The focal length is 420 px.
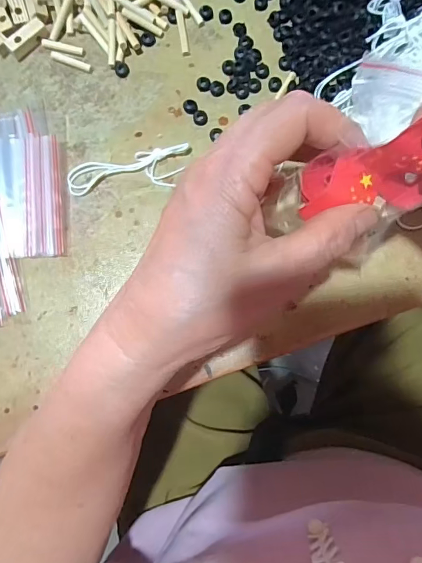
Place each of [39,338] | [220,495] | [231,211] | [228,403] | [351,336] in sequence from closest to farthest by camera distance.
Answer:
[231,211] < [39,338] < [220,495] < [228,403] < [351,336]

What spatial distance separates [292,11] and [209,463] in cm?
37.9

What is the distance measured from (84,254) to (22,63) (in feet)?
0.492

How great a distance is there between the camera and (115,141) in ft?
0.968

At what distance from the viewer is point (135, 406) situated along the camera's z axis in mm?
183

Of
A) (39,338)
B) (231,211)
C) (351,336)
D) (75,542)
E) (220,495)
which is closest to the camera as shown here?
(231,211)

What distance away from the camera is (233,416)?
413 millimetres

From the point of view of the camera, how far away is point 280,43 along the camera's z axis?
30.3cm

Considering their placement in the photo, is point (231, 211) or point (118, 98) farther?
point (118, 98)

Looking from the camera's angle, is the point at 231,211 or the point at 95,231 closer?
the point at 231,211

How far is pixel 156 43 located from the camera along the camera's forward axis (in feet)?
0.997

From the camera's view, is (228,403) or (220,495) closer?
(220,495)

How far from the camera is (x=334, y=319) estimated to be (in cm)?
27.7

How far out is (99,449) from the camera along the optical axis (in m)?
0.192

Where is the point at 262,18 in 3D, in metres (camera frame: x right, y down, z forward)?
(0.038, -0.193, 0.306)

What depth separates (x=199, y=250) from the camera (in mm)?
166

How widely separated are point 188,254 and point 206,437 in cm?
27.3

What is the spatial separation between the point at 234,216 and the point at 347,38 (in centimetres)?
21.4

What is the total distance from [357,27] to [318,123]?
6.90 inches

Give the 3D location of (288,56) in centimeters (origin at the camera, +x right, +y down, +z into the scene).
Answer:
(5.6, -16.2, 30.0)

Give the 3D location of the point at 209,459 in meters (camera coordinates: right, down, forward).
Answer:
(-0.001, 0.166, 0.388)

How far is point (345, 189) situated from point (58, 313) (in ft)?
0.647

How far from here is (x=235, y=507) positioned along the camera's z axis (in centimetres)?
30.0
